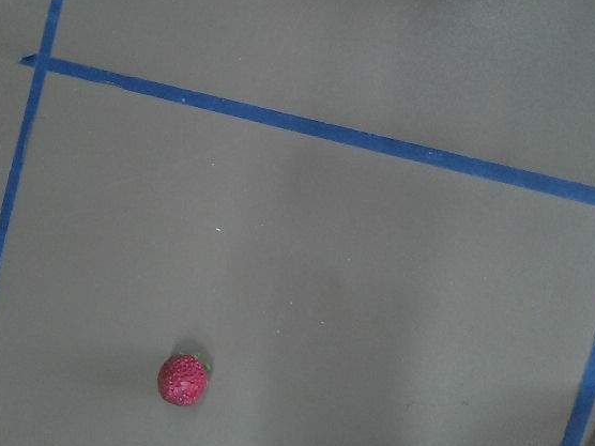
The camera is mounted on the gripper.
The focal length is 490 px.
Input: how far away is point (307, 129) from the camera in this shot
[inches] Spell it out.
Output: twelve inches
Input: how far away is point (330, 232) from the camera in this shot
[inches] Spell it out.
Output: twelve inches
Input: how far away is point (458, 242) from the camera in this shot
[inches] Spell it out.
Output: twelve inches
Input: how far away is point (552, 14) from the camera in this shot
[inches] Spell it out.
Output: eleven inches
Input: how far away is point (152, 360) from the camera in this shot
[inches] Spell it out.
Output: thirteen inches
